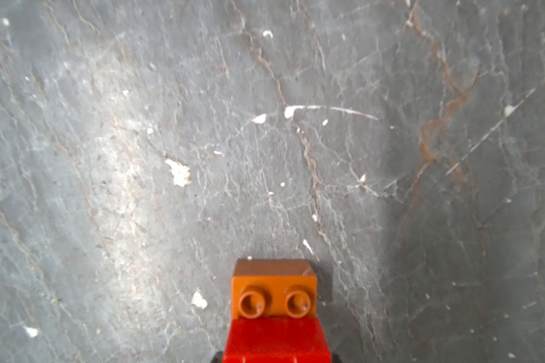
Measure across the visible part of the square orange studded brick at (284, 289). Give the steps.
Real span ≈ 3.0 cm
Opposite edges: (231, 289), (316, 289)
Apparent span = 316 - 231 = 85 px
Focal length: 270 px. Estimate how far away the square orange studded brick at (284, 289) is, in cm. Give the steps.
Depth = focal length × real span / apparent span = 270 × 3.0 / 85 = 9.5 cm
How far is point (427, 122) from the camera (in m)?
0.113
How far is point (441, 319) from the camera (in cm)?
12.5
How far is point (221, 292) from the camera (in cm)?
11.7
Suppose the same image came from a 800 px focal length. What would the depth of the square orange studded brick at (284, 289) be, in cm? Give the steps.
Depth = focal length × real span / apparent span = 800 × 3.0 / 85 = 28.2 cm
